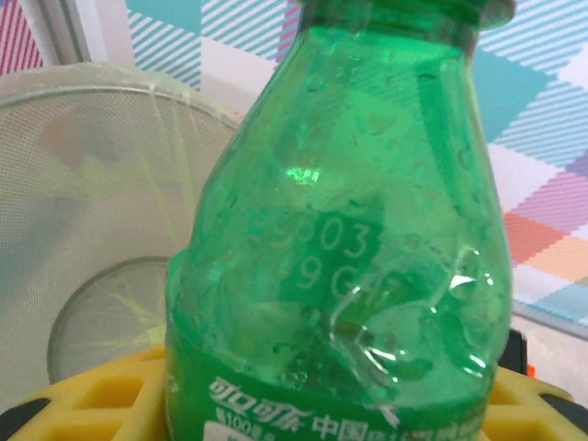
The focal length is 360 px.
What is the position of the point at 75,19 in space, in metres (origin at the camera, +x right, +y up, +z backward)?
(-0.249, 0.236, -0.417)

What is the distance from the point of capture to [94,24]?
0.425 meters

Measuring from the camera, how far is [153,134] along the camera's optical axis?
32.2 cm

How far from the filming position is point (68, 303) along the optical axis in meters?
0.441

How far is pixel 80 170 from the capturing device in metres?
0.338

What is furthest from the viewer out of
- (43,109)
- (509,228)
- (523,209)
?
(509,228)

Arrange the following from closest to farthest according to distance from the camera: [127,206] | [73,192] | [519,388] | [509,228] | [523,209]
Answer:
[519,388]
[73,192]
[127,206]
[523,209]
[509,228]

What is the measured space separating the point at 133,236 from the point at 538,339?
2.087ft

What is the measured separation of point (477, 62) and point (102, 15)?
0.411 metres

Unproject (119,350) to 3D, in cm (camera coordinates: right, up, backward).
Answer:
(-20.6, -15.7, -43.7)

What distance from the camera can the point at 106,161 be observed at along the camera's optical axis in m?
0.342

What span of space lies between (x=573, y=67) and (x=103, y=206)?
478mm

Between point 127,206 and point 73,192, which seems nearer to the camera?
point 73,192

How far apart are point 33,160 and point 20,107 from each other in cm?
5.2

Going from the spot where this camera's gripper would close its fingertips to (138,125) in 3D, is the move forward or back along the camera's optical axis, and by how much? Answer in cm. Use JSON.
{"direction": "forward", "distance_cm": 22.3}

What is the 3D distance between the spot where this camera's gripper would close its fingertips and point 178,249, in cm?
41.6

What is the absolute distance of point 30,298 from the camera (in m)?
0.398

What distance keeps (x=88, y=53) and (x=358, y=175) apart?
517 mm

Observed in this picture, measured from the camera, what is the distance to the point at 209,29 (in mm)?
391

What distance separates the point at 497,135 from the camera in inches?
15.65

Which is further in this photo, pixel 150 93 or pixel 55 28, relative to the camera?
pixel 55 28

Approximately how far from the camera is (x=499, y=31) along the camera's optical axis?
1.044ft

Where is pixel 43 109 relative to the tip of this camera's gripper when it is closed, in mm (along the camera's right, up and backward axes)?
(-191, 122, -184)

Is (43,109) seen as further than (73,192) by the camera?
No

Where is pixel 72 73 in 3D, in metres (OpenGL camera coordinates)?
(-0.164, 0.112, -0.271)

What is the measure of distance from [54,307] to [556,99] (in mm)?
591

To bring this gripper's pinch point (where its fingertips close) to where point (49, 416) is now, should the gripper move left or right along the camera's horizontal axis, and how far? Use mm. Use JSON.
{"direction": "left", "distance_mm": 39}
